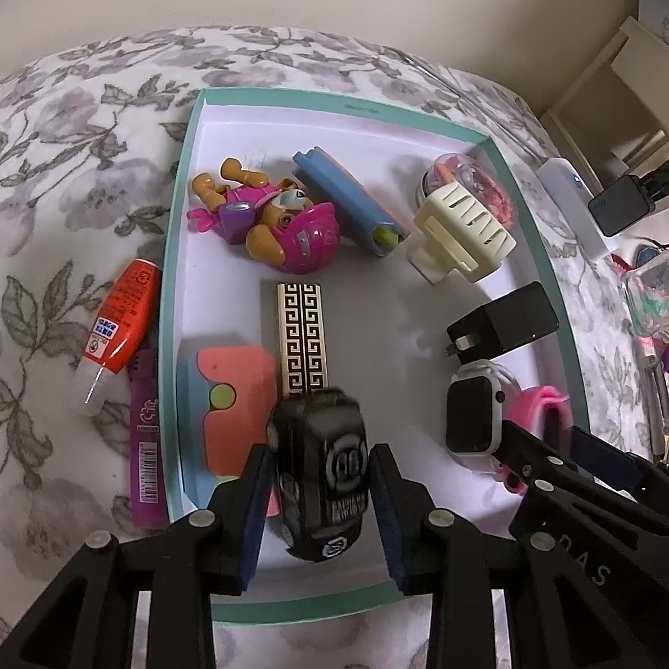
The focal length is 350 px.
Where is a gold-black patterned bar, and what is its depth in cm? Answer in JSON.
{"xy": [301, 334], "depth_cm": 15.2}
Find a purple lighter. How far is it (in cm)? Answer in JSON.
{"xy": [145, 435], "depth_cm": 13.4}
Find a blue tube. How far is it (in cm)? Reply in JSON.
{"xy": [348, 202], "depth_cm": 15.6}
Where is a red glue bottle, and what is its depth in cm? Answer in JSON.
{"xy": [122, 328], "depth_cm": 13.5}
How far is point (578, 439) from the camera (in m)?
0.148
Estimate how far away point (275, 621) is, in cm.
10.8
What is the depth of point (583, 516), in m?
0.069
